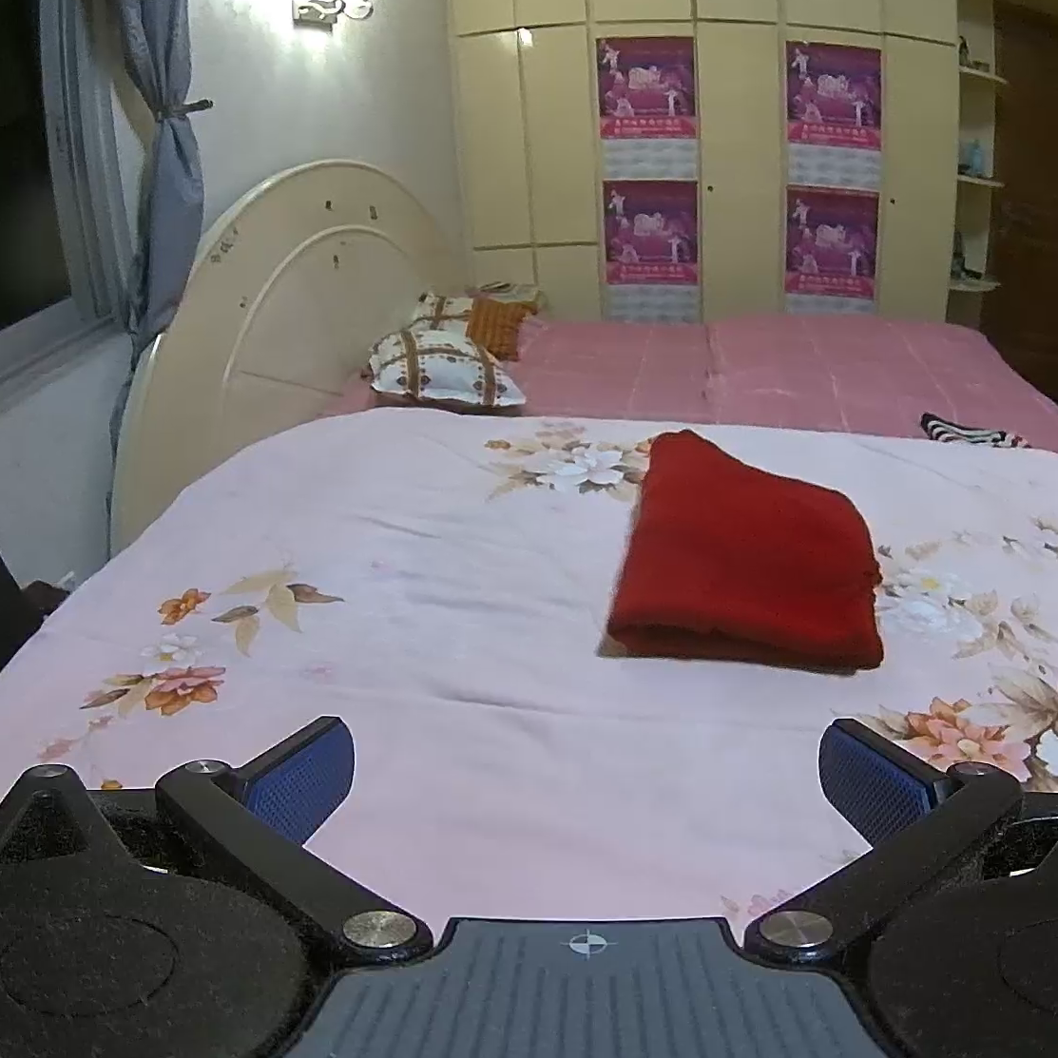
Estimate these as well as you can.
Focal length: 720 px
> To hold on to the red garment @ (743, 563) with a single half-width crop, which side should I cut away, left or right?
left
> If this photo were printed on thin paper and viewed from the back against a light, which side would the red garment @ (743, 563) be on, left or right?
left
